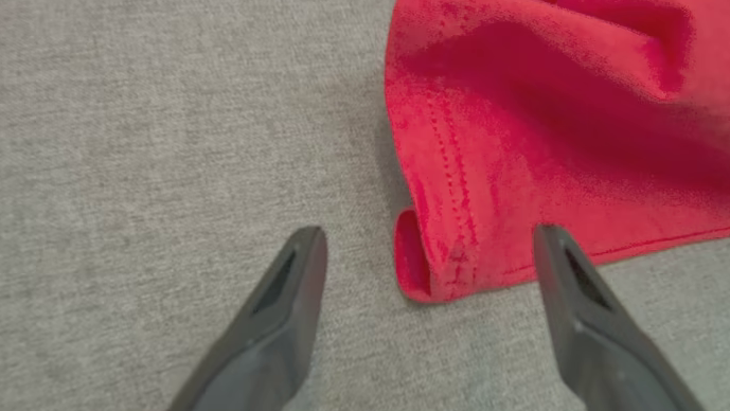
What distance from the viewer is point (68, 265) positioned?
0.134 meters

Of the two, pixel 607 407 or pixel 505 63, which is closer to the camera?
pixel 607 407

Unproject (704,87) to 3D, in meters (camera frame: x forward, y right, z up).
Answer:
(0.114, 0.080, 0.028)

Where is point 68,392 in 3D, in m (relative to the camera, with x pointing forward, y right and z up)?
(0.124, -0.063, -0.040)

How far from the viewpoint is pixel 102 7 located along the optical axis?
0.165 m

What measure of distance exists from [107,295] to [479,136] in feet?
0.321

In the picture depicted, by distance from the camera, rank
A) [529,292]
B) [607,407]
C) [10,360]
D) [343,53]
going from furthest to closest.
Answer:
[343,53], [529,292], [10,360], [607,407]

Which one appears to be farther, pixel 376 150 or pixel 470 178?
pixel 376 150

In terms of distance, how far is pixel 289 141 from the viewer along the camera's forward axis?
6.14 inches

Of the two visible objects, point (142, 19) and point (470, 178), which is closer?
point (470, 178)

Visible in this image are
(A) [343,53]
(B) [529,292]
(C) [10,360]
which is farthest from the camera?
(A) [343,53]

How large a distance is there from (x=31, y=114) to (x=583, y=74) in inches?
5.58

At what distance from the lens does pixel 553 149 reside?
15.0 cm

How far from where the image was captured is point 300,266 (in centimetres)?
9.5

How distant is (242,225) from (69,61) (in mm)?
69

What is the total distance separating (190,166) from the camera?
0.485 feet

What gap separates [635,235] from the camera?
163mm

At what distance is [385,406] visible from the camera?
0.134 m

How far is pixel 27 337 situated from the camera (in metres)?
0.127

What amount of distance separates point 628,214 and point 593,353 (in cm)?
10.4

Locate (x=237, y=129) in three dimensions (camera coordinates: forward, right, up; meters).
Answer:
(0.154, -0.036, 0.022)

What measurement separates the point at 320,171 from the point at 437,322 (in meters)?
0.053

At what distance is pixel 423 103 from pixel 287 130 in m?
0.044
